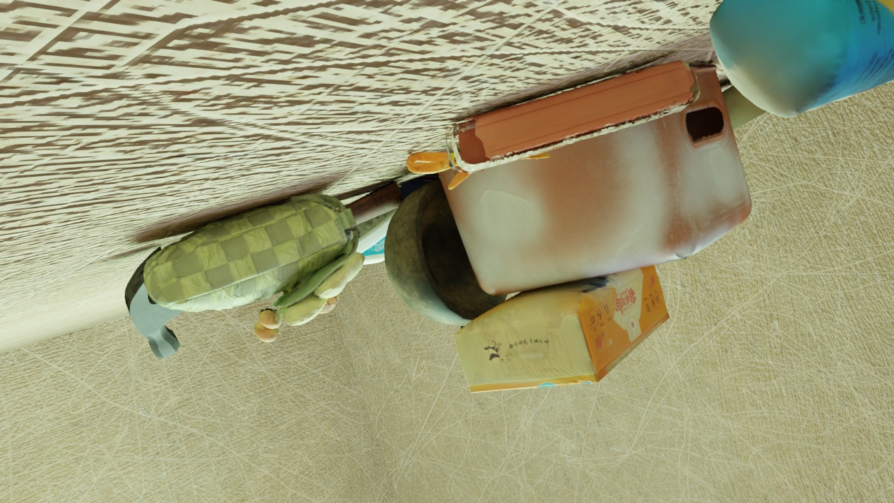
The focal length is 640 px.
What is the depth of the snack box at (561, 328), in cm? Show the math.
Edge pixels: (459, 358), (668, 314)
Physical size across the line of sight ≈ 22.1 cm
Size in pixels = sqrt((668 - 459)^2 + (358 - 314)^2) = 214 px
Distance = focal length * physical size / size in pixels = 640 * 22.1 / 214 = 66.1 cm
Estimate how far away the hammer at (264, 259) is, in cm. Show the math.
Edge pixels: (125, 296), (400, 203)
Physical size across the line of sight ≈ 30.2 cm
Size in pixels = sqrt((400 - 125)^2 + (296 - 203)^2) = 290 px
Distance = focal length * physical size / size in pixels = 640 * 30.2 / 290 = 66.6 cm
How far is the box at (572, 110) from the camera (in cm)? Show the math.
Edge pixels: (449, 150), (696, 81)
Physical size across the line of sight ≈ 18.3 cm
Size in pixels = sqrt((696 - 449)^2 + (150 - 81)^2) = 256 px
Distance = focal length * physical size / size in pixels = 640 * 18.3 / 256 = 45.8 cm
